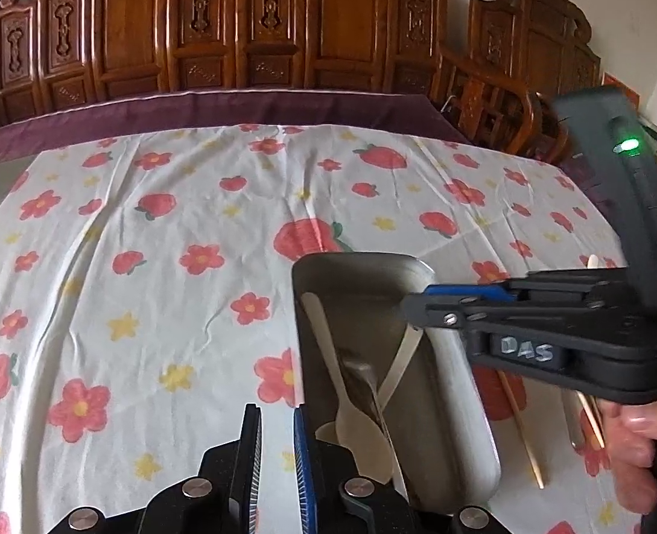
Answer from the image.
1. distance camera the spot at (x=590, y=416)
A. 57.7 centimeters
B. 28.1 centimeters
B
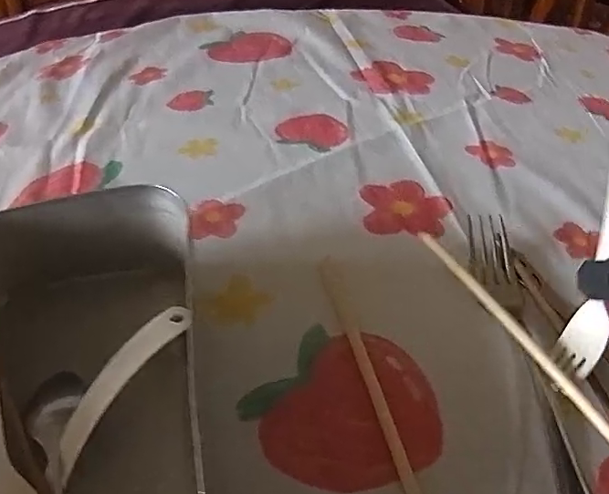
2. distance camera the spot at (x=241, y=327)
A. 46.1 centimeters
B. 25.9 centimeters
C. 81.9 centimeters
B
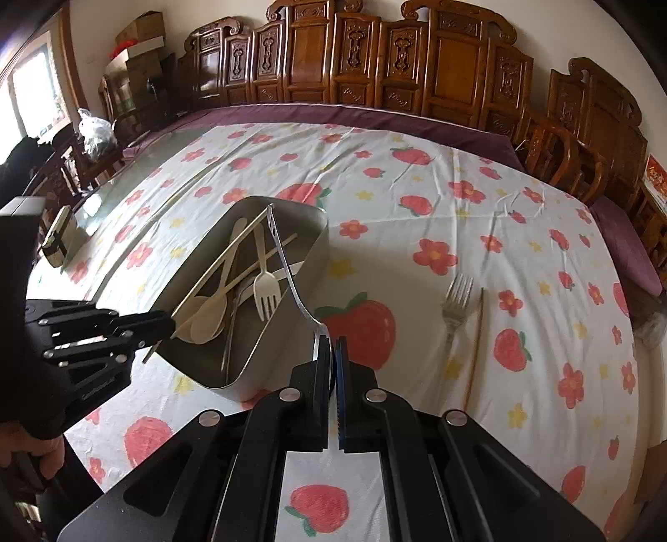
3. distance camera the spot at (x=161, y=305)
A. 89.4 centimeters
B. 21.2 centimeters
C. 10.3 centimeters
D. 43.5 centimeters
B
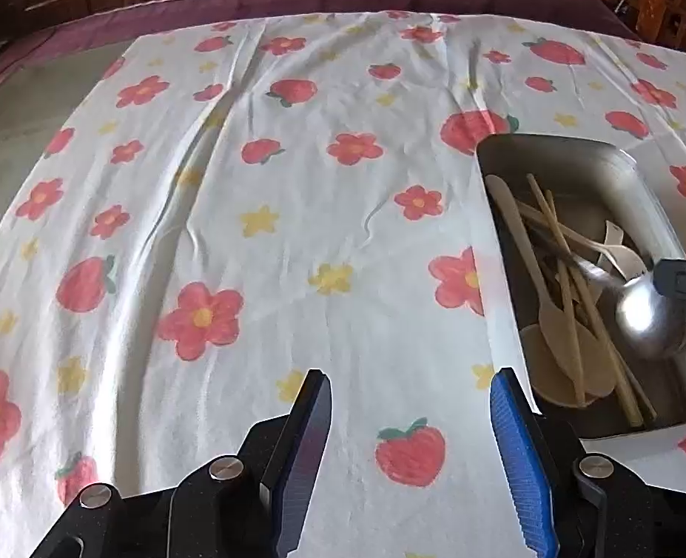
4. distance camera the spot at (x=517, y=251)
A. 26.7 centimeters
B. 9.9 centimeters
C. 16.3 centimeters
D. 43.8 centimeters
A
